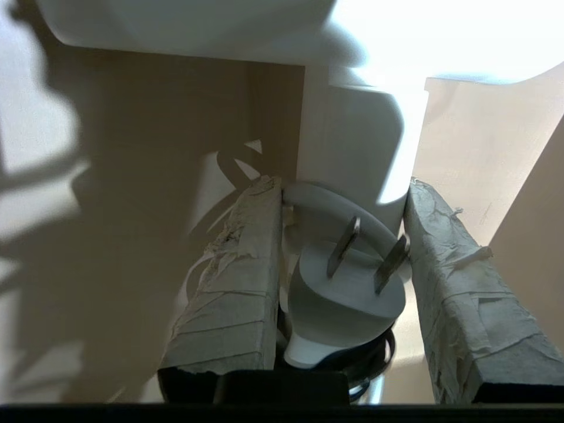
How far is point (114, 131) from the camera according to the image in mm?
136

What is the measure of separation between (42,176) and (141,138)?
0.04 metres

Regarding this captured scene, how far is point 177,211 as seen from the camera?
0.16m

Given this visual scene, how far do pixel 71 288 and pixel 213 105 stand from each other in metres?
0.10

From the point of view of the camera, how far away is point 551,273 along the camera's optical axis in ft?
0.65

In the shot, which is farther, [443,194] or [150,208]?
[443,194]

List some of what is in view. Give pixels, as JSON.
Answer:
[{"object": "plug", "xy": [345, 294]}]

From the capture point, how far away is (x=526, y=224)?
8.45 inches

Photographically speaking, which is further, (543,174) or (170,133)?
(543,174)

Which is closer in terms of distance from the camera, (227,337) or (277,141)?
(227,337)

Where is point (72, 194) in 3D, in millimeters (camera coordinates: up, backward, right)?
(6, -142, -76)

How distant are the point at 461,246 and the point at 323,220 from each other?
0.04 meters

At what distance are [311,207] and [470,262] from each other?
4.9 cm

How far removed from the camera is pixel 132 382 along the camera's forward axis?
0.676 ft

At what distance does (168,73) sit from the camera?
0.13m

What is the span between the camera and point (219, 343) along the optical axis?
7.7 cm

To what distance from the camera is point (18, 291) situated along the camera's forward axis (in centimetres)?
15.5

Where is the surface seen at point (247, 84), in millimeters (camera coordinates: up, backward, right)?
(47, -143, -13)
